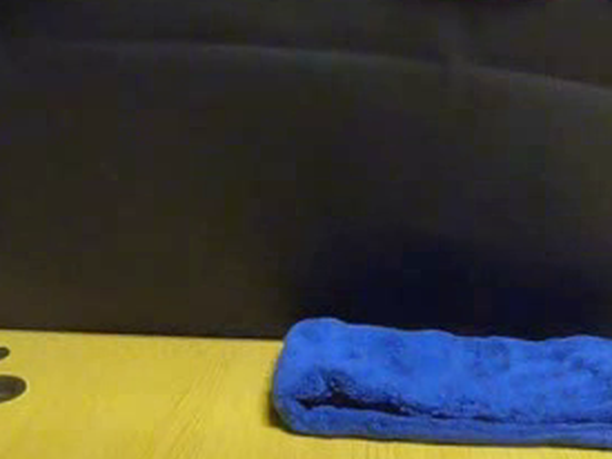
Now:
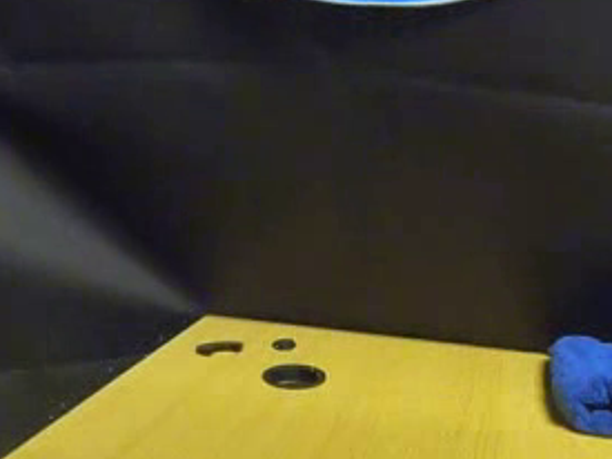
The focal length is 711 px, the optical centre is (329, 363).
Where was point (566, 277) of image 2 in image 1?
[307, 252]
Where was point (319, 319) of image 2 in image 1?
[45, 322]
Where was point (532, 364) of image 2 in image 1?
[266, 355]
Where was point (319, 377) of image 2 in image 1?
[19, 389]
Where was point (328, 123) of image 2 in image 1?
[3, 105]
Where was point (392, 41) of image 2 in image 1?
[62, 4]
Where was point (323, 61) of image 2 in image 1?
out of view
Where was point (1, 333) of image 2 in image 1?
out of view
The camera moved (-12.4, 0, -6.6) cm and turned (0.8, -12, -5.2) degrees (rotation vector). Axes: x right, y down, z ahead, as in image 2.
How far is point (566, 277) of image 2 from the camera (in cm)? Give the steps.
Match in image 1: (307, 252)
Lens distortion: too large to triangulate
Depth by eye ~ 61.8 cm
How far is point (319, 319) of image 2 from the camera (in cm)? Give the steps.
Match in image 1: (45, 322)
Lens distortion: too large to triangulate
Depth by eye ~ 71.1 cm
